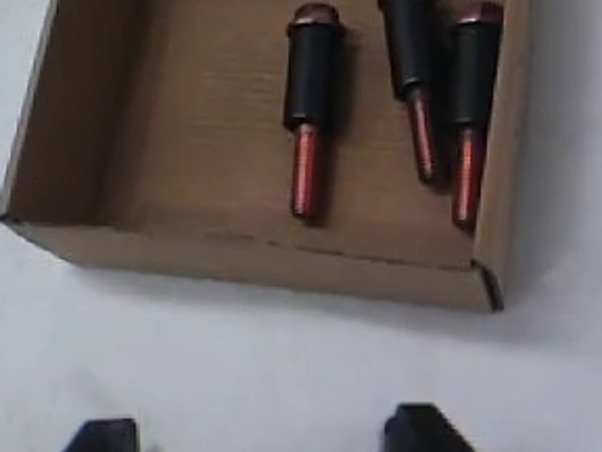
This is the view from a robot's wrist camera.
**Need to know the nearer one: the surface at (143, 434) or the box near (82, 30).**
surface at (143, 434)

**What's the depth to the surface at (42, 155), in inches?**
13.0

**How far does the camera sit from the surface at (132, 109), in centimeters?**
36.7

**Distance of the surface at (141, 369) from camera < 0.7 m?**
Yep.

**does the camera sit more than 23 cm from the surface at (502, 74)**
Yep.

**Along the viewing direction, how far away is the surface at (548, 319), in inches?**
12.3

